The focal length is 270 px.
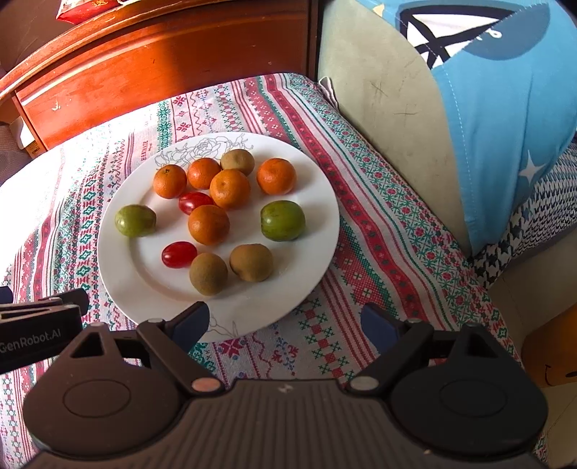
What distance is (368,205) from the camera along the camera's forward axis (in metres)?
0.215

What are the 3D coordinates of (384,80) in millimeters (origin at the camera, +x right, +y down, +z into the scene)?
(97, -157, 213)

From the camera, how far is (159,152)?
242 millimetres

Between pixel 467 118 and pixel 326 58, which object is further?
pixel 326 58

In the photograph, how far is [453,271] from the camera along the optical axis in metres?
0.179

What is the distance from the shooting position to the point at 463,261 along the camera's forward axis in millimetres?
186

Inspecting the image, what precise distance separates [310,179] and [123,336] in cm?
18.9

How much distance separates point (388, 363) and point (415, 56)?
221mm

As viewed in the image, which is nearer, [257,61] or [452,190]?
[452,190]

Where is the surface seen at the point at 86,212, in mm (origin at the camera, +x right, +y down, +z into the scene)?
(-206, -31, 223)

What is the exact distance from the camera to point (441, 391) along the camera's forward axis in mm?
48

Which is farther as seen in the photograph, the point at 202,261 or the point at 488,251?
the point at 488,251

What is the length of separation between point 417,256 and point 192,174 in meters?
0.196

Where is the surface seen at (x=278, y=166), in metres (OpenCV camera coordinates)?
(-0.005, -0.060, 0.207)

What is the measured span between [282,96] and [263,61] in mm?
65

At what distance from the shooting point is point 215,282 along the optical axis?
165 mm

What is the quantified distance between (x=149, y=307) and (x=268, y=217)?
0.343 feet

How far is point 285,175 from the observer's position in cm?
20.7

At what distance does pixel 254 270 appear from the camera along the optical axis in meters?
0.170

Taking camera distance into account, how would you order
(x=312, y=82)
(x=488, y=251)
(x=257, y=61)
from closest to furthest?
(x=488, y=251), (x=257, y=61), (x=312, y=82)

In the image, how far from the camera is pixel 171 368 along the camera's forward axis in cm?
6.1

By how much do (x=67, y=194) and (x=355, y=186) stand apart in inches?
12.45

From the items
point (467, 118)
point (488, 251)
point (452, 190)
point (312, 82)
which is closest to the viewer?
point (467, 118)
